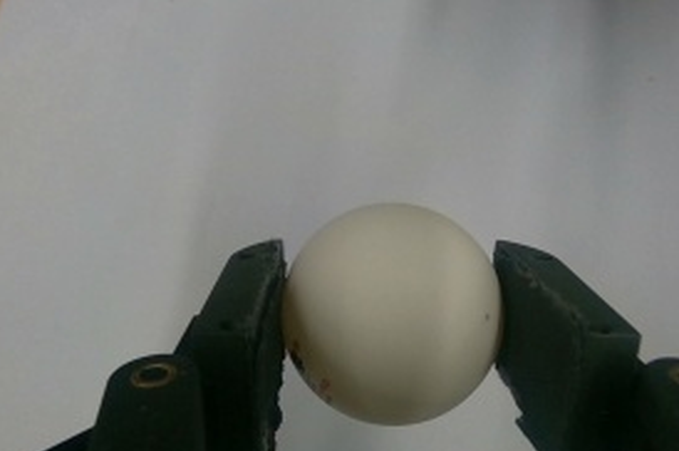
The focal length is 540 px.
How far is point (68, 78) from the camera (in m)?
0.33
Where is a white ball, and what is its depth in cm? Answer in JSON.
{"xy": [390, 291], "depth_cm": 7.7}
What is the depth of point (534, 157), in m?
0.25
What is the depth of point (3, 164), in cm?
32.5
